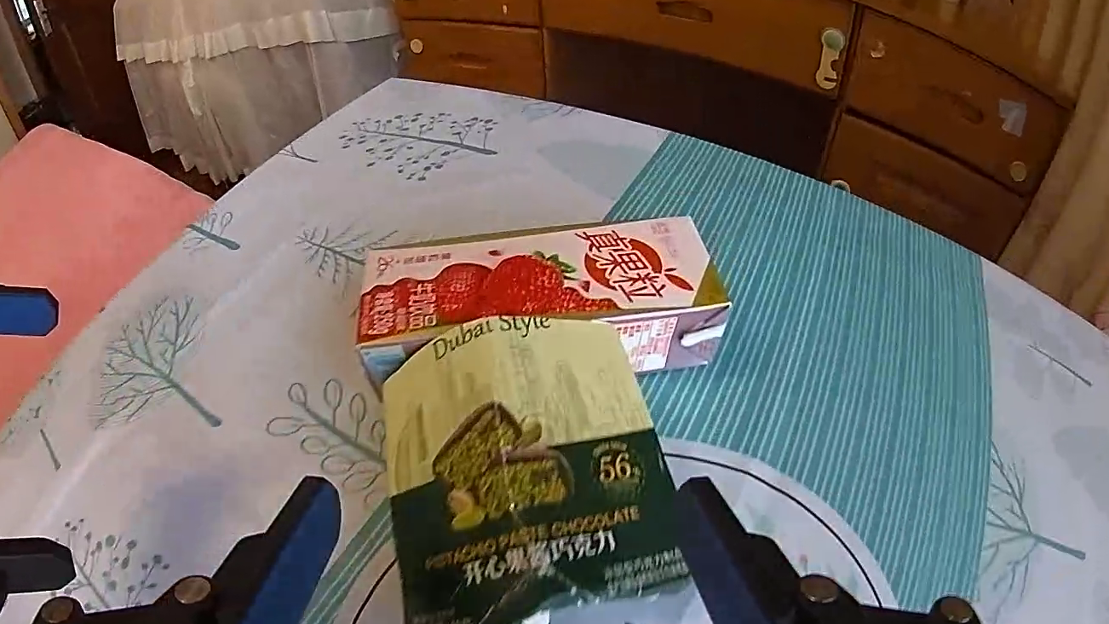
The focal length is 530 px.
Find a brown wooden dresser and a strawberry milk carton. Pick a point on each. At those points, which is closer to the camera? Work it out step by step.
Brown wooden dresser: pixel (813, 63), depth: about 56.8 cm
Strawberry milk carton: pixel (648, 278), depth: about 18.7 cm
Comparison: 18.7 < 56.8
Closer to the camera: strawberry milk carton
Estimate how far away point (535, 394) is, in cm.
15.5
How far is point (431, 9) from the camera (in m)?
0.867
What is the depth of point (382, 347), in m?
0.182
